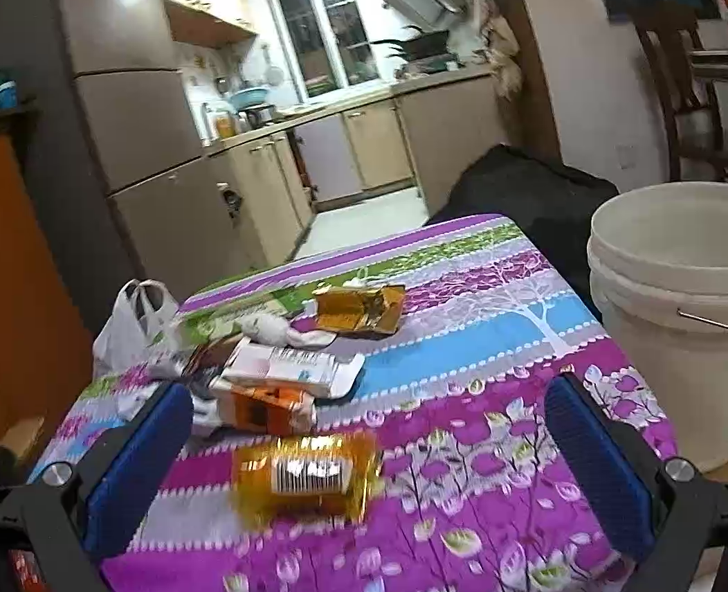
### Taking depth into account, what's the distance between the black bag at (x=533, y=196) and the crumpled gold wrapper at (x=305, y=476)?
about 1298 millimetres

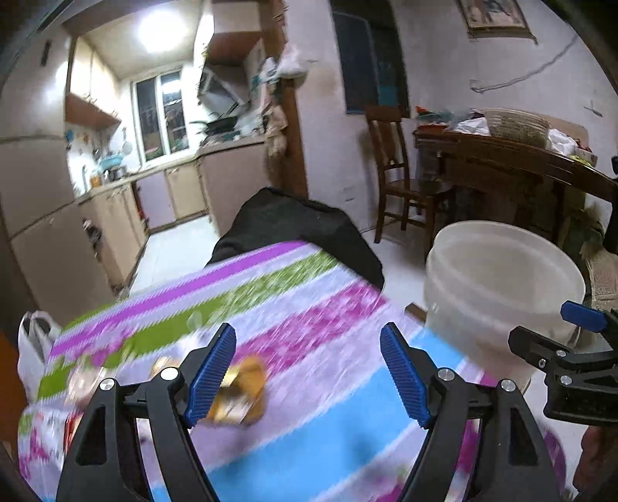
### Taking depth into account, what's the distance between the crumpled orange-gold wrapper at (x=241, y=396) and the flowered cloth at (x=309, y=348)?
about 92 millimetres

